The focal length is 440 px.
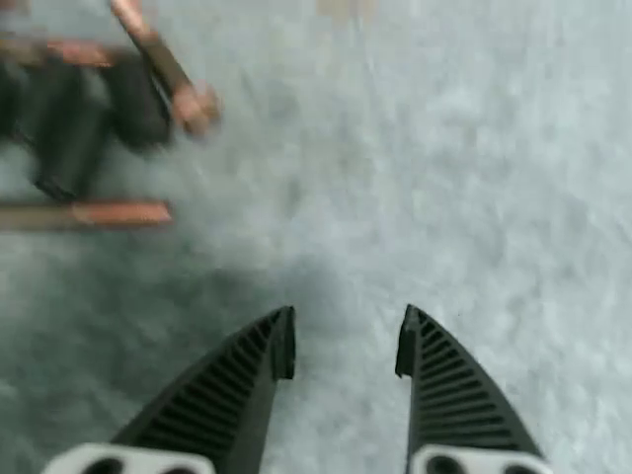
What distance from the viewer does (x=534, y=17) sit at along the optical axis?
21.8 cm

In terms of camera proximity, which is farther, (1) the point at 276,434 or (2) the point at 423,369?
(1) the point at 276,434

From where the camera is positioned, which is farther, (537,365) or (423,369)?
(537,365)

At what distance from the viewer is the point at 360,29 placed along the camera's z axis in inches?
7.96

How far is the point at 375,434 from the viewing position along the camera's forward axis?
15.3cm

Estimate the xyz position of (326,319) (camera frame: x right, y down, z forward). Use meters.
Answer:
(0.000, 0.030, 0.164)

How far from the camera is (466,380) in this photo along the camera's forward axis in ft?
0.311

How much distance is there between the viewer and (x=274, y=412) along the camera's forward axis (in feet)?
0.498

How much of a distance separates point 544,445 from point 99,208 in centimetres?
17.9

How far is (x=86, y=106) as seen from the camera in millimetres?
170

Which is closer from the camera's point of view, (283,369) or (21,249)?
(283,369)

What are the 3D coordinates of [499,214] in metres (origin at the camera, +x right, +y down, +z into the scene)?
(0.071, -0.009, 0.184)

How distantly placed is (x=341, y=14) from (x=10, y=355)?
18.8cm

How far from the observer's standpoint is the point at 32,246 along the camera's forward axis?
0.159 m

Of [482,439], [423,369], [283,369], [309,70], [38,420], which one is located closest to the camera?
[482,439]

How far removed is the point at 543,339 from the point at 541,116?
0.100 metres

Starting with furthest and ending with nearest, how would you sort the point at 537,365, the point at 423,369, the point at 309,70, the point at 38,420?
1. the point at 309,70
2. the point at 537,365
3. the point at 38,420
4. the point at 423,369

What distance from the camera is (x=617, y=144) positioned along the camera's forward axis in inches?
7.97

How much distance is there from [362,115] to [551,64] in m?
0.097

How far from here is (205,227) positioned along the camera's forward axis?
0.167m

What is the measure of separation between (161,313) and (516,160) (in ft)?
0.514

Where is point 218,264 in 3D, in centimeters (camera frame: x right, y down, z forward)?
(-4.0, 1.0, 16.4)

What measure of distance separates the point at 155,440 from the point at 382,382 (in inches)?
3.77
